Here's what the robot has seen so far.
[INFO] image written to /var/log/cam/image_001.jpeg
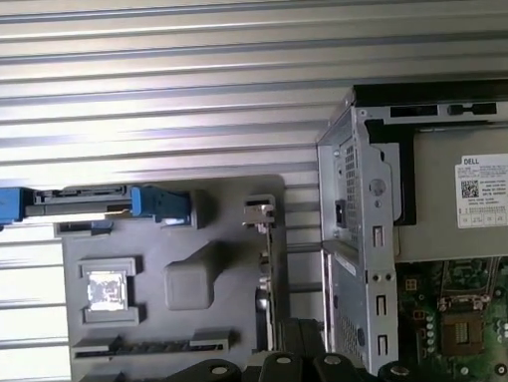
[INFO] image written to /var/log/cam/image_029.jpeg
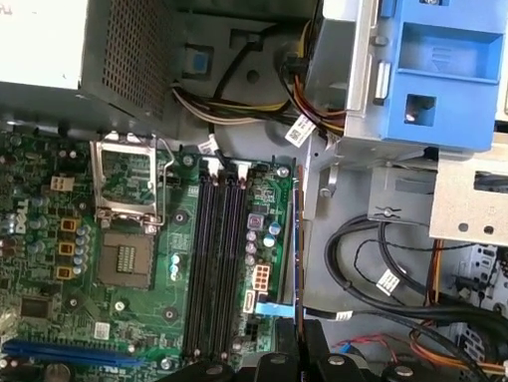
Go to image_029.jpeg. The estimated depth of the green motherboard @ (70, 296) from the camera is 30.6cm.
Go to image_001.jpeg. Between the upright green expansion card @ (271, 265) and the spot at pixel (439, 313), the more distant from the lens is the spot at pixel (439, 313).
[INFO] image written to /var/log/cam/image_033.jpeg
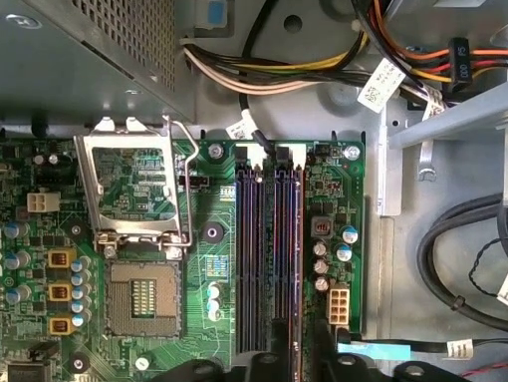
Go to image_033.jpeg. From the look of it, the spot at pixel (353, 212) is 20.8cm from the camera.
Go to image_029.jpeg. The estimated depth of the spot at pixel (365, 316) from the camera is 30.7cm.
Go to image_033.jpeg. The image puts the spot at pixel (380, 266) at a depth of 22.0cm.
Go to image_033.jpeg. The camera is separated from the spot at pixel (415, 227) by 22.0cm.
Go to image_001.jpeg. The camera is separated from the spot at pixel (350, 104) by 22.5cm.
